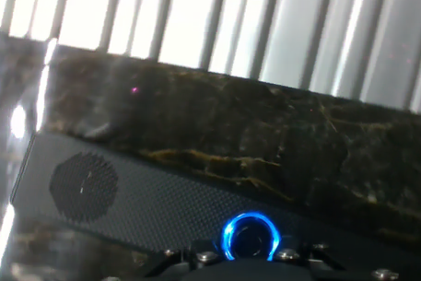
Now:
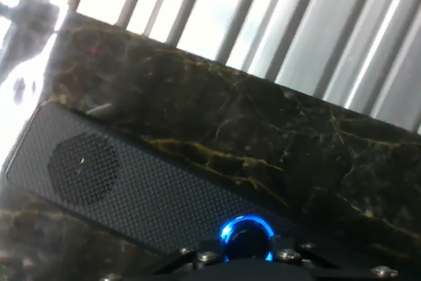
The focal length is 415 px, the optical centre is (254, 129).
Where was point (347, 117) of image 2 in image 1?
[336, 104]
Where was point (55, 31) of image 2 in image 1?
[45, 65]
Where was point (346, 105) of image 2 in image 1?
[334, 92]
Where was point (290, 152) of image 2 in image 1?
[285, 147]
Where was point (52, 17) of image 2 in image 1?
[38, 53]
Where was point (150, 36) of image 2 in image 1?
[132, 55]
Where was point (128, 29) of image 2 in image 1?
[110, 51]
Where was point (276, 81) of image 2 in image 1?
[261, 79]
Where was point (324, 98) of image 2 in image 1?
[310, 88]
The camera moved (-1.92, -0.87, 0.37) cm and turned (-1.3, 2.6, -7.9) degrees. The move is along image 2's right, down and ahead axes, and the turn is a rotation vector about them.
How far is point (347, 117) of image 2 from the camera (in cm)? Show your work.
Match in image 1: (336, 104)
Lens distortion: small
With the camera's turn undone = (336, 104) rotated by (1.3, -2.6, 7.9) degrees = (320, 105)
Shift in x = 320 - 347 = -27 px
Pixels from centre = 320 - 254 = 66 px
Depth = (focal length · move right - pixels from centre · move ahead) / shift = (415 · (-1.92) - 66 · 0.37) / (-27) = (-796.8 - 24.42) / (-27) = -821.22 / (-27) = 30.4 cm
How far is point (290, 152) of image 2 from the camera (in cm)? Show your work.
Match in image 1: (285, 147)
Lens distortion: small
With the camera's turn undone = (285, 147) rotated by (1.3, -2.6, 7.9) degrees = (264, 140)
Shift in x = 264 - 290 = -26 px
Pixels from centre = 264 - 254 = 10 px
Depth = (focal length · move right - pixels from centre · move ahead) / shift = (415 · (-1.92) - 10 · 0.37) / (-26) = (-796.8 - 3.7) / (-26) = -800.5 / (-26) = 30.8 cm
